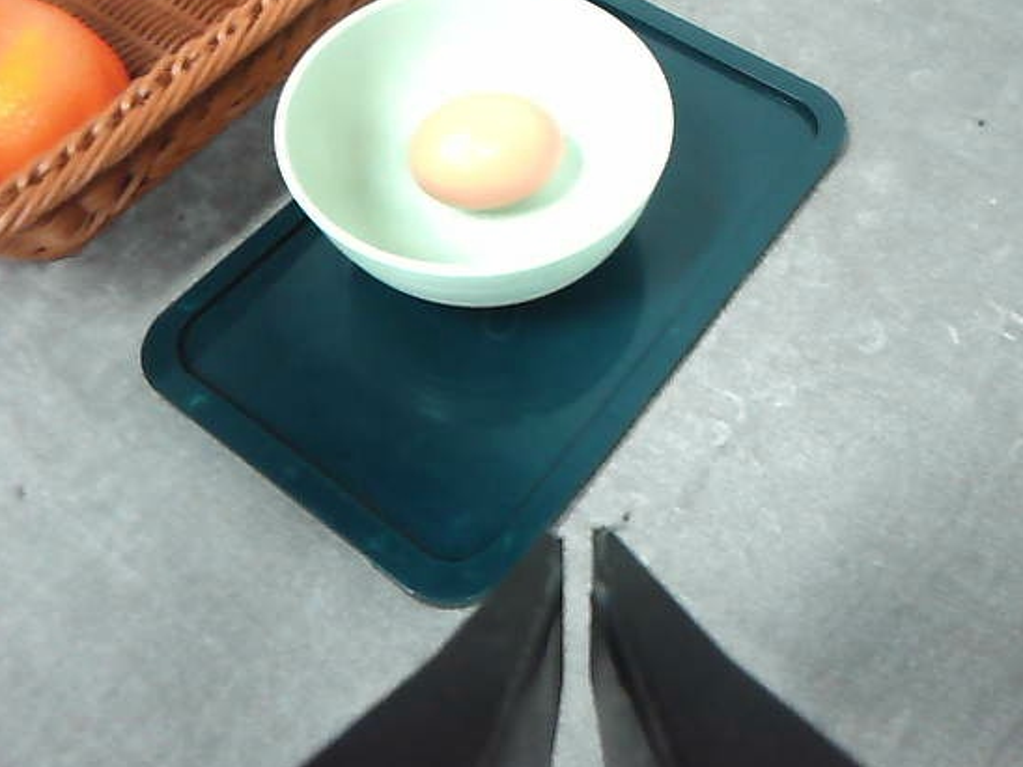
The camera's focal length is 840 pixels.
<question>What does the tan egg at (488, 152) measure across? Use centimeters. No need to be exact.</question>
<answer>About 6 cm across.</answer>
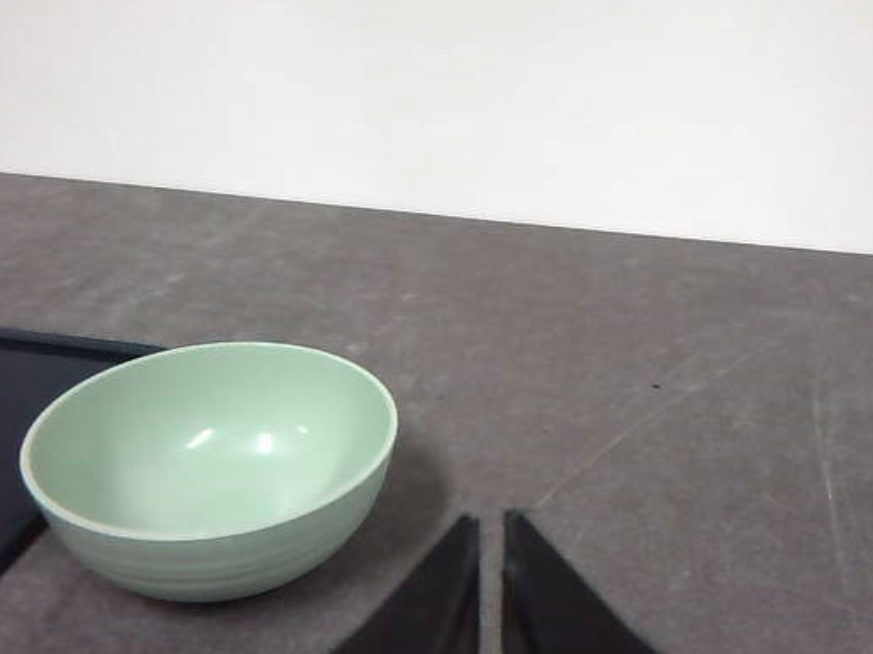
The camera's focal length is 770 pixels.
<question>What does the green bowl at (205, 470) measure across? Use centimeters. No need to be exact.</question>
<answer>About 12 cm across.</answer>
